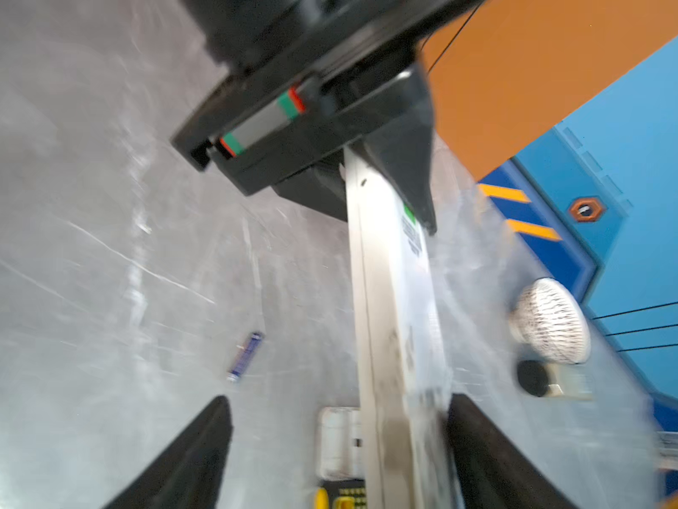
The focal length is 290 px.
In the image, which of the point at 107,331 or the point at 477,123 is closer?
the point at 107,331

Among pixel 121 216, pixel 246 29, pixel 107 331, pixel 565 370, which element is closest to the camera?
pixel 246 29

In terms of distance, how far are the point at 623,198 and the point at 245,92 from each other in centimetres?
57.7

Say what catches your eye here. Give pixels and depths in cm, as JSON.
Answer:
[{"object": "long silver-white remote control", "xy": [394, 309], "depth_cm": 8.1}]

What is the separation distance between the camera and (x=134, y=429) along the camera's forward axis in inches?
8.57

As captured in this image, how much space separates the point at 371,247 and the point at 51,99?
36.4cm

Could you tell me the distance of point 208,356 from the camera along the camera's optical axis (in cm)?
25.5

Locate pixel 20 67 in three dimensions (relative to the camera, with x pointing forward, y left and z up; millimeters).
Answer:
(267, 305, 167)

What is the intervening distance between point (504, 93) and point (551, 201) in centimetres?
18.9

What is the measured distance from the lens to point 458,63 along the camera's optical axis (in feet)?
1.557

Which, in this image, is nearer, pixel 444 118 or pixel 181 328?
pixel 181 328

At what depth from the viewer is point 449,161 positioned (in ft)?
1.763

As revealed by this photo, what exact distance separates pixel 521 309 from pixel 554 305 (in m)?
0.071

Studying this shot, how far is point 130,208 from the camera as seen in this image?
26.8 centimetres

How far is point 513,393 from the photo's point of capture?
39.9cm

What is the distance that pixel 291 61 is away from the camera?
0.225 ft

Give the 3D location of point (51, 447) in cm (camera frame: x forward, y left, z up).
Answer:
(19.6, 19.5, -12.2)

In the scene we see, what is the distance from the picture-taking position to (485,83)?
0.464 meters
